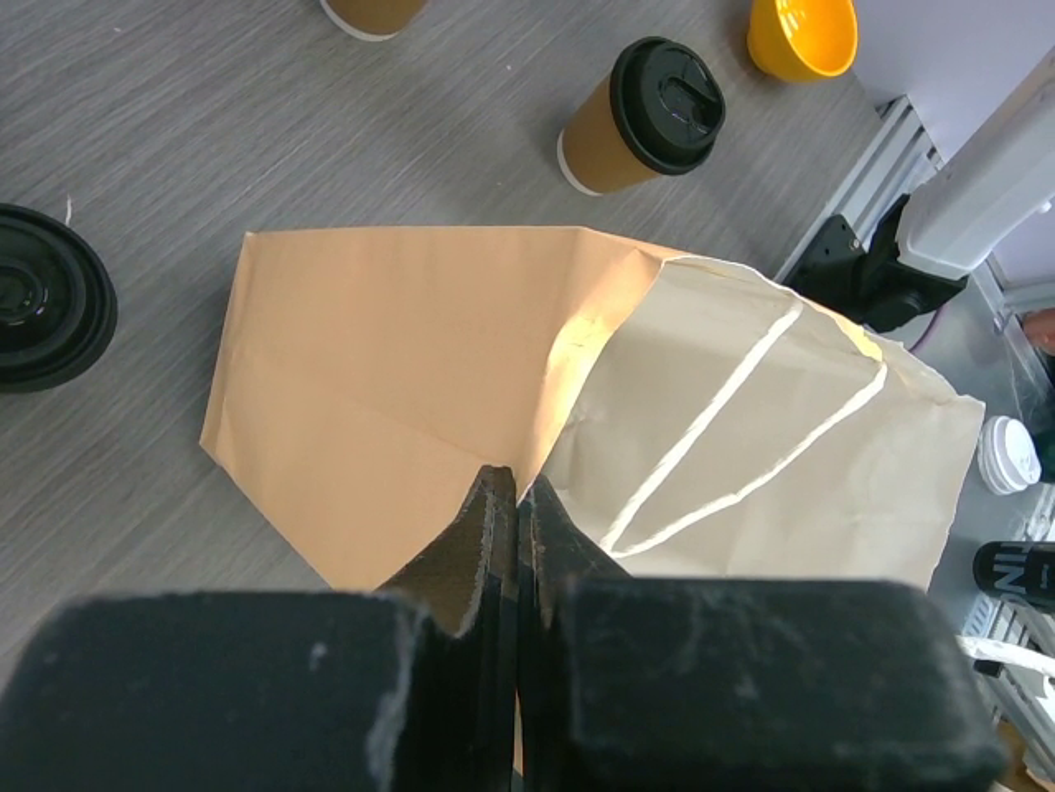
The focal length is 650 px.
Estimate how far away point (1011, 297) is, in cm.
80.6
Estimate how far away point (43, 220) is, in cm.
31.2
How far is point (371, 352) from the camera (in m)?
0.211
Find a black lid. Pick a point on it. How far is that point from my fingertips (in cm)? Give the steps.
Where the fingertips would meet: at (514, 479), depth ≈ 14.9 cm
Black lid: at (668, 103), depth ≈ 41.7 cm
Ahead = object depth − fingertip depth = 41.7 − 14.9 = 26.8 cm
Right of the fingertips ≈ 9.4 cm
Down from the fingertips ≈ -21.0 cm
Total distance = √(ahead² + right² + down²) = √(26.8² + 9.4² + (-21.0)²) = 35.3 cm
